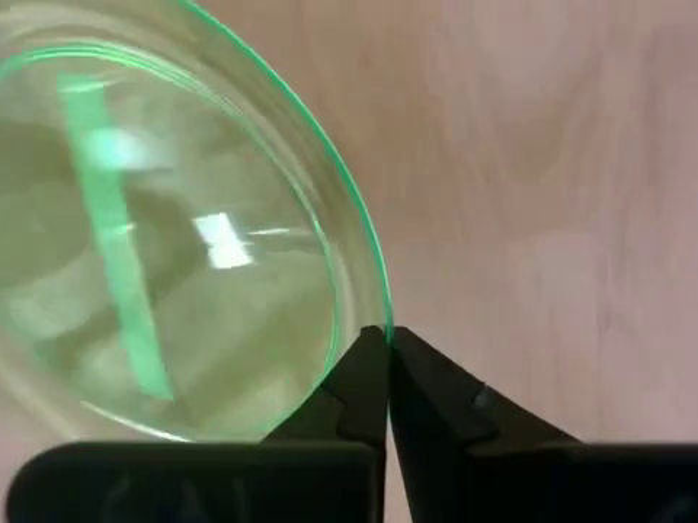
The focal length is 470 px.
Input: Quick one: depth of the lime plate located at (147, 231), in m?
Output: I'd estimate 0.140 meters.
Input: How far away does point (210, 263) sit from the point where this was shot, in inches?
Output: Its depth is about 5.6 inches.
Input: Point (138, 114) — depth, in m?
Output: About 0.126 meters.
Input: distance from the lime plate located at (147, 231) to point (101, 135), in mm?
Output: It's about 30 millimeters.
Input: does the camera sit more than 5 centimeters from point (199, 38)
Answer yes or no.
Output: yes
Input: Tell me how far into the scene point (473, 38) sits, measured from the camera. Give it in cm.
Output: Maybe 11.2 centimeters.
